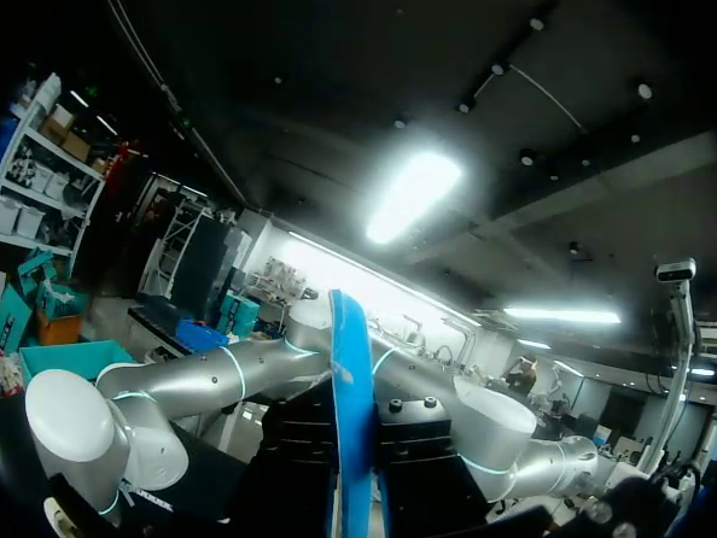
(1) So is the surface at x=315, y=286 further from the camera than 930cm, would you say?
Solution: no
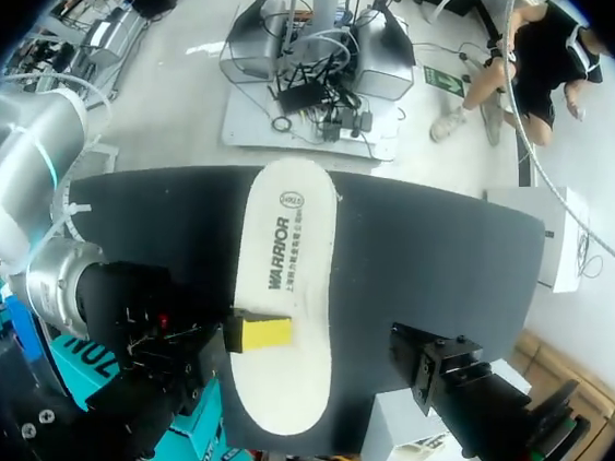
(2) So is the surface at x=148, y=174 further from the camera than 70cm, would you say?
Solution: no
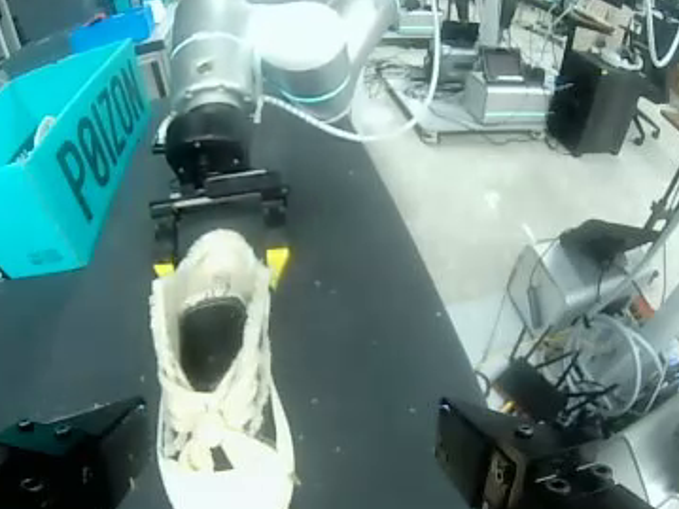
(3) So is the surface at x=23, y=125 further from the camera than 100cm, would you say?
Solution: no
